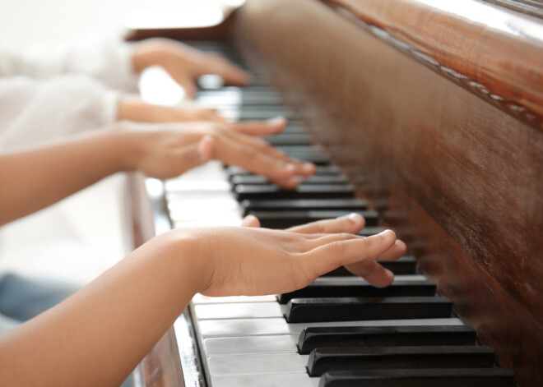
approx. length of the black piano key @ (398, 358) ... 9.2cm
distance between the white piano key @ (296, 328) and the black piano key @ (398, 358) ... 6.5cm
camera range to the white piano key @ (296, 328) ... 57.3cm
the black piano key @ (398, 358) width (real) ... 1.1cm
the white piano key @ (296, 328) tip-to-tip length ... 13.9cm
